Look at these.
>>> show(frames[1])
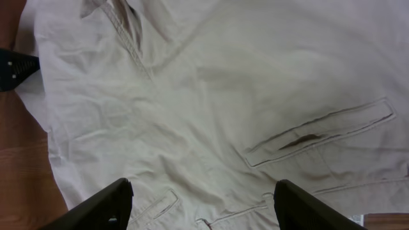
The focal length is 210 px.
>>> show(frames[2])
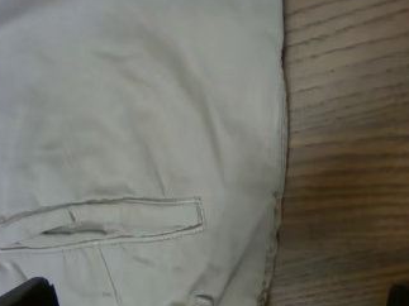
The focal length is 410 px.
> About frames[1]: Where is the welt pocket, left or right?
right
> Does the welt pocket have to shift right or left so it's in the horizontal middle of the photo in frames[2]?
right
